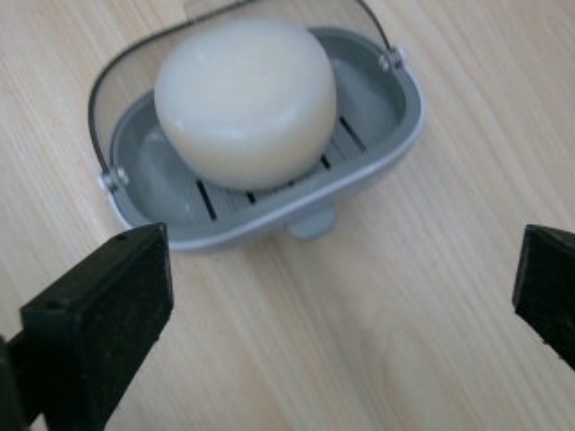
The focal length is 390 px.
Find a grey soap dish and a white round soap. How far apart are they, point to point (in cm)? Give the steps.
Grey soap dish: at (144, 189), depth ≈ 16.5 cm
White round soap: at (245, 90), depth ≈ 14.5 cm
Gap in the image plane ≈ 5.8 cm
Depth gap = 16.5 - 14.5 = 2.0 cm
Total distance = √(gap in the image plane² + depth gap²) = √(5.8² + 2.0²) = 6.1 cm
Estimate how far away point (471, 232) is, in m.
0.21
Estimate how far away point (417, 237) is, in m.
0.21
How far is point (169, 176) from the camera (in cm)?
17.0
